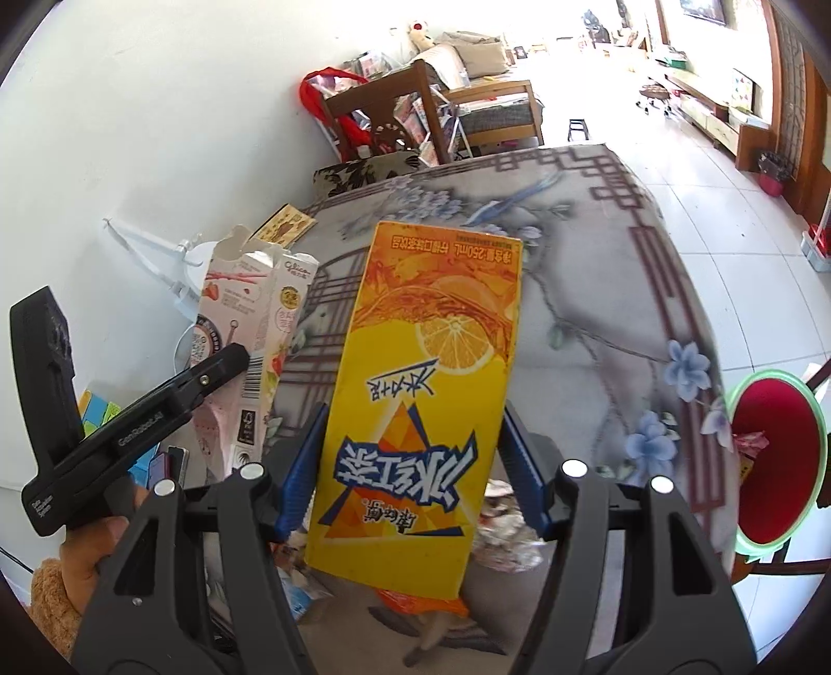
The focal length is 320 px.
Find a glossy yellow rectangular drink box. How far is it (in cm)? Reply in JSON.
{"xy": [416, 394], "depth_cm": 10.0}
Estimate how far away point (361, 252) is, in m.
0.53
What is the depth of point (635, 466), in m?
0.20
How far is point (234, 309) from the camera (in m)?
0.18
